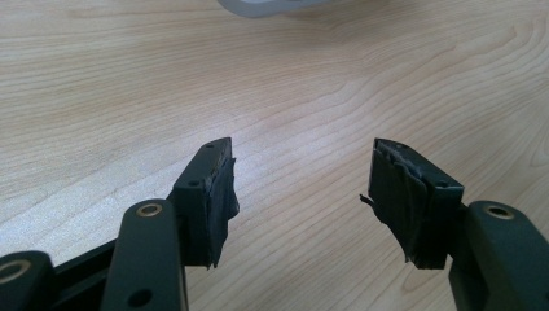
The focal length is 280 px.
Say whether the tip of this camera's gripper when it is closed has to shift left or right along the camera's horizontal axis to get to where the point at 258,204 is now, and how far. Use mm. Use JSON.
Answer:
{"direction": "left", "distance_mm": 19}

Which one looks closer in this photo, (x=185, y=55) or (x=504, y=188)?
(x=185, y=55)

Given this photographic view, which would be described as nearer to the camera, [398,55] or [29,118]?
[29,118]

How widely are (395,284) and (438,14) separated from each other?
0.28 meters

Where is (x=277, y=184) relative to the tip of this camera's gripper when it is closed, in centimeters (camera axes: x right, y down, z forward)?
(-0.8, 1.4, 4.7)

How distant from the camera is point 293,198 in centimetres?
15.8

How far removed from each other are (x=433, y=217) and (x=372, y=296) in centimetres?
10.5

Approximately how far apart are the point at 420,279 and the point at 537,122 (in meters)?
0.23

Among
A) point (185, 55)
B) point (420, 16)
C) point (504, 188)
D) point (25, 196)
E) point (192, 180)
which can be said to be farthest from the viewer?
point (420, 16)

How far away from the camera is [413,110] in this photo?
8.67 inches

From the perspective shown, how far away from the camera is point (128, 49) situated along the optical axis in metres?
0.16

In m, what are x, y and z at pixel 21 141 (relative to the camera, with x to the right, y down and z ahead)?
(-0.113, -0.006, 0.125)

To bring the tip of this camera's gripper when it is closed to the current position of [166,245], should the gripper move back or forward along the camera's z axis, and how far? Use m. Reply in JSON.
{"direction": "back", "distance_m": 0.053}

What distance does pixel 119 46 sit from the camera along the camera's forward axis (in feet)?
0.52

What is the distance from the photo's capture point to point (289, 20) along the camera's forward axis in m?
0.21

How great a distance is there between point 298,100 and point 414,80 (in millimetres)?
117

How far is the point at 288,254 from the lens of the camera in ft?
0.48

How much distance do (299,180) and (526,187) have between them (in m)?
0.20

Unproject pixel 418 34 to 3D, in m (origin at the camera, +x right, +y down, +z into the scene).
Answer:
(0.137, -0.115, 0.265)

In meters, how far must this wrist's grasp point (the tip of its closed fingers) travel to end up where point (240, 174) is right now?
0.05

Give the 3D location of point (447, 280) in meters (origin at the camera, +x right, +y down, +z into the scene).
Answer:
(0.106, 0.077, 0.171)

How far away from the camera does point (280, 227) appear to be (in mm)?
149

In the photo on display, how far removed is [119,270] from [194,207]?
0.02 metres

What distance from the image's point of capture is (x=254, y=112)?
0.562ft

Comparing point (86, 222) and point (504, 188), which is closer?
point (86, 222)

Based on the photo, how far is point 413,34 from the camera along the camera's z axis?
261mm

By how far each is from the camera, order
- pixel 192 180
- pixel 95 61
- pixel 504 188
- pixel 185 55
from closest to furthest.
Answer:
pixel 192 180 → pixel 95 61 → pixel 185 55 → pixel 504 188
